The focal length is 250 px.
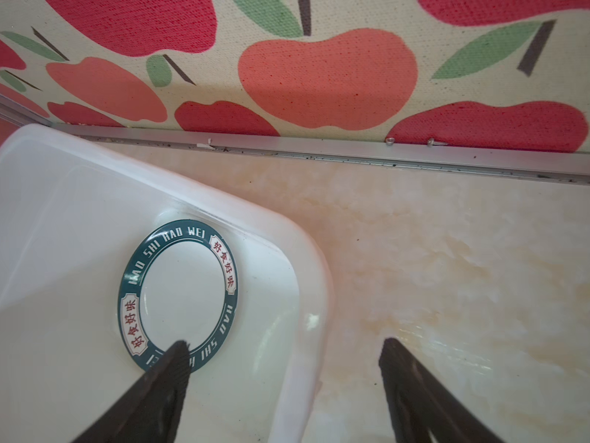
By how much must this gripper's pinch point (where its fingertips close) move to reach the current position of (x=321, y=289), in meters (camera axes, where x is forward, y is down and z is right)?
(0.035, -0.014, 0.019)

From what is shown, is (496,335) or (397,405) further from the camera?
(496,335)

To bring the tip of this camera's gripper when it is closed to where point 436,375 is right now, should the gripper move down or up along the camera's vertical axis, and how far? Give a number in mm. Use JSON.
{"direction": "down", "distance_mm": 89}

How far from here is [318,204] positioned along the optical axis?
312 mm

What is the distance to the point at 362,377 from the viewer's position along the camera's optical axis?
26.1 centimetres

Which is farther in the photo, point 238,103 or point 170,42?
point 238,103

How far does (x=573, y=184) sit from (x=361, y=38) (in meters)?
0.242

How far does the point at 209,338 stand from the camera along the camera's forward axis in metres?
0.295

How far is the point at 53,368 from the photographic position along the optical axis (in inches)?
11.17

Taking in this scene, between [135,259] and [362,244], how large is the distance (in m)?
0.305

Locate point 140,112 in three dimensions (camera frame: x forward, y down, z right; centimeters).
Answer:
(40.7, -17.5, -26.6)

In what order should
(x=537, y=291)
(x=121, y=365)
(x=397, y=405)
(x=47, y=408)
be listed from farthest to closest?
1. (x=121, y=365)
2. (x=47, y=408)
3. (x=537, y=291)
4. (x=397, y=405)

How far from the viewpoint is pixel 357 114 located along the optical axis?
294mm

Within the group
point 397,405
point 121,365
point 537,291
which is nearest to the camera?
point 397,405

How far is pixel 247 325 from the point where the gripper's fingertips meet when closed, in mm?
222

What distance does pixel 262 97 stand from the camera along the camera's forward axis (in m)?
0.301

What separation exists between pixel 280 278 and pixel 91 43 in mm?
346

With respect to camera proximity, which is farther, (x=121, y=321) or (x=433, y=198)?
(x=121, y=321)

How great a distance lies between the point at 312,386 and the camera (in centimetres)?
13.0

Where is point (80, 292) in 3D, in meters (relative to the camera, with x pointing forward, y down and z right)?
(0.306, 0.085, -0.272)

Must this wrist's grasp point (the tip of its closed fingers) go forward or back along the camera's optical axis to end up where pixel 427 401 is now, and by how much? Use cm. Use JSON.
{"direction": "back", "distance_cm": 2.9}

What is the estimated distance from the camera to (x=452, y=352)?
246 mm

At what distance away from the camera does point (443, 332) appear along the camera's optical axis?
0.823 ft

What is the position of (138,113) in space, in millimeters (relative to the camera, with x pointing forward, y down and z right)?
(412, -176, -274)

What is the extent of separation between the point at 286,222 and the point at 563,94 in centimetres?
26.2

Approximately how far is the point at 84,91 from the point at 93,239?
0.817 feet

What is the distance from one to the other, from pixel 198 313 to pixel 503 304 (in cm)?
32.6
